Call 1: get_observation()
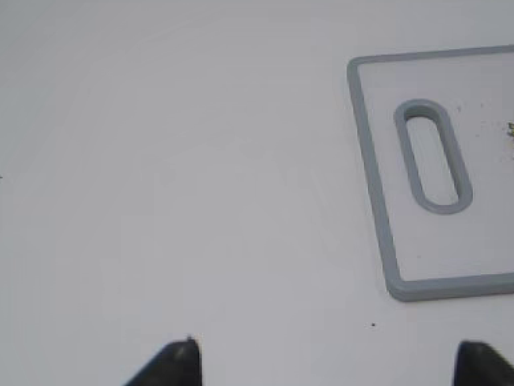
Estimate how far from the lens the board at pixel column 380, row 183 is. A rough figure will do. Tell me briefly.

Estimated at 435 millimeters.

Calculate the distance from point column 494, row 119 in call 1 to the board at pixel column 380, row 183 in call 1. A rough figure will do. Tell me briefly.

Approximately 107 millimeters.

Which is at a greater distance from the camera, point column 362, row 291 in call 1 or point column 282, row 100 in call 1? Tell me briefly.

point column 282, row 100 in call 1

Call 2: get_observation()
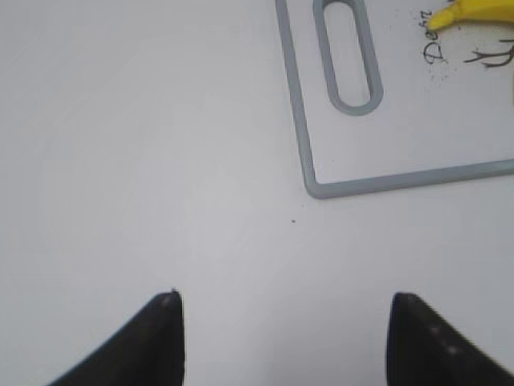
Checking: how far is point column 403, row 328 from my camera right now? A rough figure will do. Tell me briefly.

Close to 104 millimeters.

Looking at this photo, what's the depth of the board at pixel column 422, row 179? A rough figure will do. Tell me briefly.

Estimated at 355 millimeters.

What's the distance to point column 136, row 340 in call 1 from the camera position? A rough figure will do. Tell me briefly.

381 millimeters or so.

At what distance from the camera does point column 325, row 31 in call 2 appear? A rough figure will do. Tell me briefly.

Maybe 390 millimeters.

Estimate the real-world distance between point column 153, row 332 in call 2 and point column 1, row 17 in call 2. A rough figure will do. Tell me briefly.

~395 millimeters

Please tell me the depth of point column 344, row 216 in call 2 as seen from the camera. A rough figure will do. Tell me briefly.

Roughly 356 millimeters from the viewpoint.

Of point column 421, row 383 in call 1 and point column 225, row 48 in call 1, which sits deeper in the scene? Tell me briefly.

Point column 225, row 48 in call 1.

